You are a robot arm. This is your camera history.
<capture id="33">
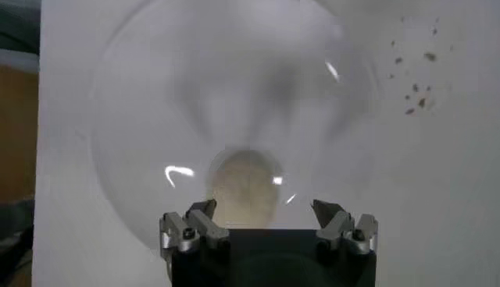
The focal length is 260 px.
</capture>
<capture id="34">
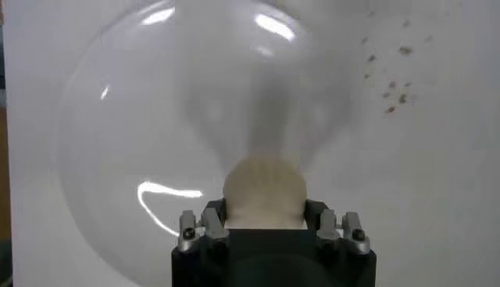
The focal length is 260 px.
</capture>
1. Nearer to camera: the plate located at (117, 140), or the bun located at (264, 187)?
The bun.
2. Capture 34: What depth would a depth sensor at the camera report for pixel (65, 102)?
10.1 inches.
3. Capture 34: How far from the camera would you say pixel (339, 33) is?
11.4 inches.
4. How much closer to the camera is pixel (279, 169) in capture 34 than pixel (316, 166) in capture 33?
3.2 inches.
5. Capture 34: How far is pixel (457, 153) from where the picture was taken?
12.1 inches.
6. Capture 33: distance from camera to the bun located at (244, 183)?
11.9 inches.
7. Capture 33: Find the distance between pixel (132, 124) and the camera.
11.1 inches.
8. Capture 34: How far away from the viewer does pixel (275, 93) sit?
11.2 inches.
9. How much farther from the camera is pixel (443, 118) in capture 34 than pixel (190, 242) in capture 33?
6.4 inches.
